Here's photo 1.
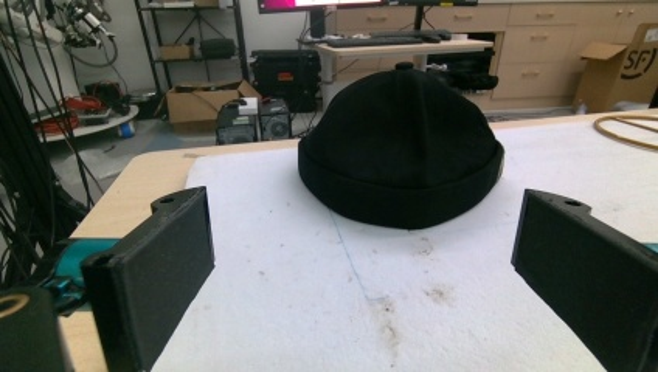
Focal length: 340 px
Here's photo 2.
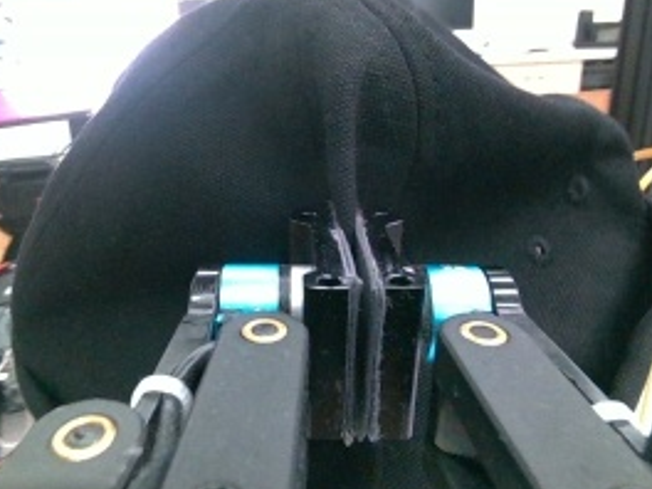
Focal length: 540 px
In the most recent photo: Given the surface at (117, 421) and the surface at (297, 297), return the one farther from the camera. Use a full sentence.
Between the surface at (117, 421) and the surface at (297, 297), the object deeper in the scene is the surface at (297, 297).
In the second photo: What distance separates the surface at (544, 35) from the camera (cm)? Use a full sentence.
Relative to the camera, the surface at (544, 35) sits at a depth of 344 centimeters.
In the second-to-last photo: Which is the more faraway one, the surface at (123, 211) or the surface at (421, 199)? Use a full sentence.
Out of the surface at (123, 211) and the surface at (421, 199), the one further from the camera is the surface at (123, 211).
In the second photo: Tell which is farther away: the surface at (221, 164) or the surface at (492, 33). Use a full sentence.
Comparing the surface at (492, 33) and the surface at (221, 164), the more distant object is the surface at (492, 33).
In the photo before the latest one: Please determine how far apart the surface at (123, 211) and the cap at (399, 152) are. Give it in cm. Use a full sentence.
The direct distance between the surface at (123, 211) and the cap at (399, 152) works out to 27 centimeters.
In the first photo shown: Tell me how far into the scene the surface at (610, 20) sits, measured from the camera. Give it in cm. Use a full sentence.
In camera coordinates, the surface at (610, 20) has a depth of 259 centimeters.
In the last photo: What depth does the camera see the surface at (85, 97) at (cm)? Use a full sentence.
From the look of it, the surface at (85, 97) is 141 centimeters from the camera.
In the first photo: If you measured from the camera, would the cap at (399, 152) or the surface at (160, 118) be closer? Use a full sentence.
When the cap at (399, 152) and the surface at (160, 118) are compared by distance to the camera, the closer is the cap at (399, 152).
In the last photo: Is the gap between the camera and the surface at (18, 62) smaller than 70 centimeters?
no
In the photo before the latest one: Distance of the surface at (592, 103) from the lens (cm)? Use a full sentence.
The z-distance from the camera to the surface at (592, 103) is 259 centimeters.
